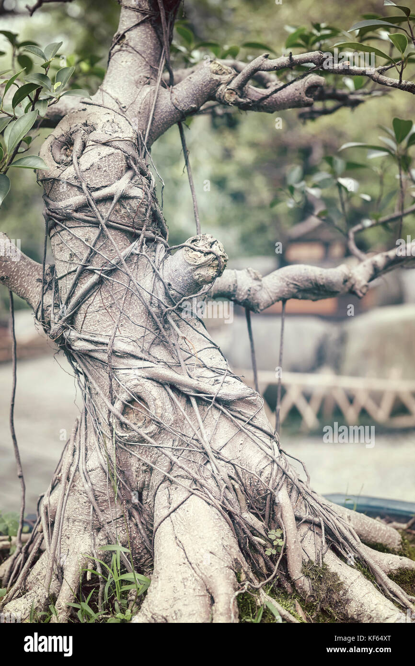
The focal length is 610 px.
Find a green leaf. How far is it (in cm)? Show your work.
Pixel: (372, 25)
Opposite edges: (349, 28), (397, 25)
Apparent span = sqrt((397 - 349)^2 + (28 - 25)^2) = 48 px
Physical span: about 6.9 cm
Distance = focal length * physical span / apparent span = 610 * 6.9 / 48 = 87.7 cm
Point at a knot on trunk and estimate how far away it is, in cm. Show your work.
Pixel: (194, 266)
Opposite edges: (168, 290), (219, 242)
Apparent span = sqrt((219 - 168)^2 + (290 - 242)^2) = 70 px
Physical span: about 10.3 cm
Distance = focal length * physical span / apparent span = 610 * 10.3 / 70 = 89.8 cm
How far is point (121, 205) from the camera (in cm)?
95.9
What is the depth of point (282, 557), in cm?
92.8
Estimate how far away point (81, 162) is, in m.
0.949
